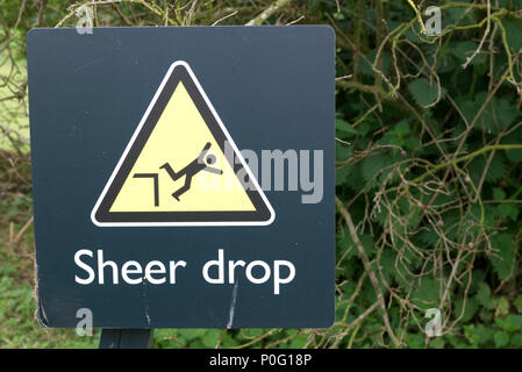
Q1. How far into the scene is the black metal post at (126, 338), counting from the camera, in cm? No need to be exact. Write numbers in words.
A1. eighty-seven centimetres

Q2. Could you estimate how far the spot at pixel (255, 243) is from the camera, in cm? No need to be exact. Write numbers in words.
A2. eighty-six centimetres

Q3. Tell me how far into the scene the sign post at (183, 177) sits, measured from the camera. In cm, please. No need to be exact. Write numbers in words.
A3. eighty-five centimetres

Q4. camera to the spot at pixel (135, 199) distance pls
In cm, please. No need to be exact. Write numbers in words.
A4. eighty-five centimetres

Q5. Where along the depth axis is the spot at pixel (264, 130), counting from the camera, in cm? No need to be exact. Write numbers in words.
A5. eighty-five centimetres

